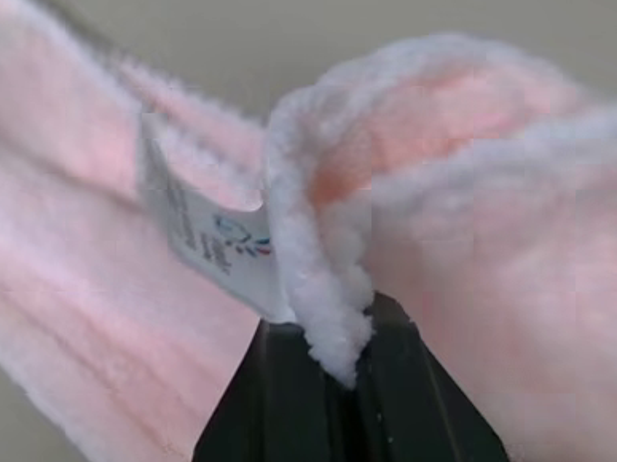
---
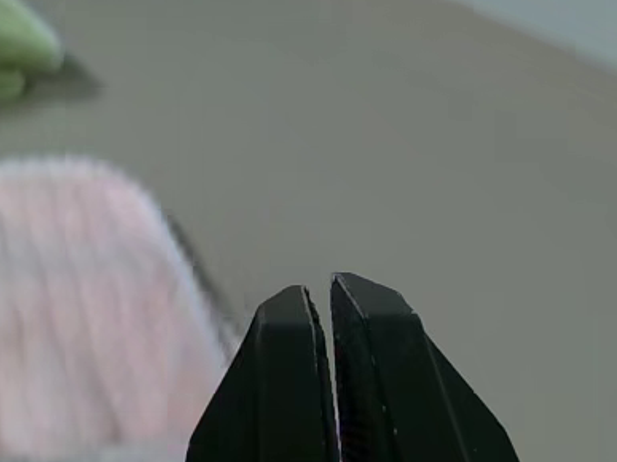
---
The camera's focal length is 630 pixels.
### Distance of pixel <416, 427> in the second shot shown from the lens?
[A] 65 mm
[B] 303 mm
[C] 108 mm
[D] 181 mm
[A] 65 mm

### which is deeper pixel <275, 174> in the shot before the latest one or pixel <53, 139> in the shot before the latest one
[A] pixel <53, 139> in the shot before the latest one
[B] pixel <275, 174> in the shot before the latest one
[A] pixel <53, 139> in the shot before the latest one

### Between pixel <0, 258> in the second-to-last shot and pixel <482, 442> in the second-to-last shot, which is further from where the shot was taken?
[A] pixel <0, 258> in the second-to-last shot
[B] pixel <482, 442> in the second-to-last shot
[A] pixel <0, 258> in the second-to-last shot

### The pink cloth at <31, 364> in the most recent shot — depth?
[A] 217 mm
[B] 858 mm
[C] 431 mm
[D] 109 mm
[A] 217 mm

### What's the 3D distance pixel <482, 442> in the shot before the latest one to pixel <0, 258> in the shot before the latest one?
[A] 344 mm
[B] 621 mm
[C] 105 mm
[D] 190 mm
[D] 190 mm

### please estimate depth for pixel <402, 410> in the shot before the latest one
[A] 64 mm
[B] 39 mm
[A] 64 mm

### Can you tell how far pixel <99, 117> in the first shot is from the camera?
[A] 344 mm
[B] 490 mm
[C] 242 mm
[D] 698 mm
[C] 242 mm

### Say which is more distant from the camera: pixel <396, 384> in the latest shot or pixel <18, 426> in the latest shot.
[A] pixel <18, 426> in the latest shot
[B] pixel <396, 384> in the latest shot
[A] pixel <18, 426> in the latest shot

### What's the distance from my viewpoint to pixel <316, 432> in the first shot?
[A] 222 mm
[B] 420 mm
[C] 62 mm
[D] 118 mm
[C] 62 mm

